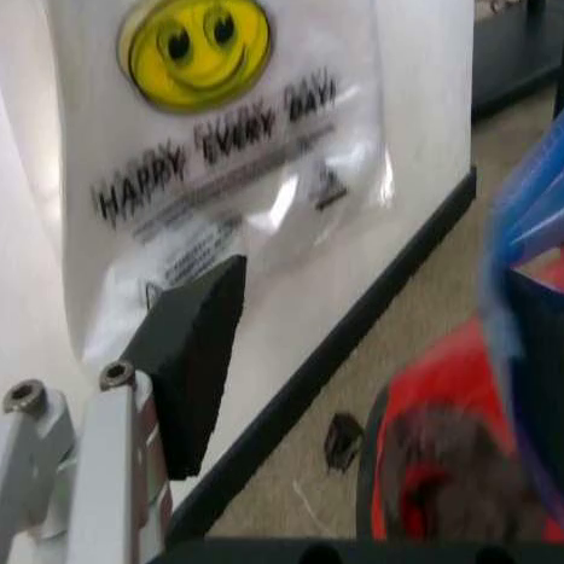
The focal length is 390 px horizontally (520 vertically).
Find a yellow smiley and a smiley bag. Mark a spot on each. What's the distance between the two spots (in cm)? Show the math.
Yellow smiley: at (196, 45), depth: about 29.8 cm
Smiley bag: at (222, 108), depth: about 32.1 cm
Difference in the image plane: about 3.2 cm
Depth difference = 32.1 - 29.8 = 2.3 cm
Total distance = sqrt(difference in the image plane^2 + depth difference^2) = sqrt(3.2^2 + 2.3^2) = 3.9 cm
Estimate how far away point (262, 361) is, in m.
0.466
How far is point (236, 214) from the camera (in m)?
0.358
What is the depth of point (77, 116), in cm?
26.2
